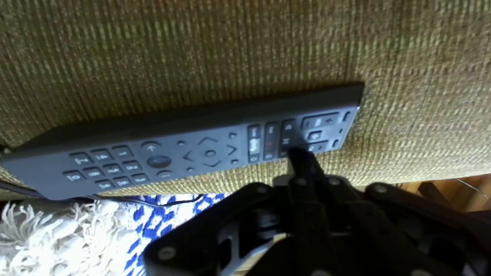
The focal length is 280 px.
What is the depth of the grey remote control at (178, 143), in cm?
13.6
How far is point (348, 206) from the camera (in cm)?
10.1
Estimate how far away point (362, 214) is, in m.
0.097
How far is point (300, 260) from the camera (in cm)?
7.3
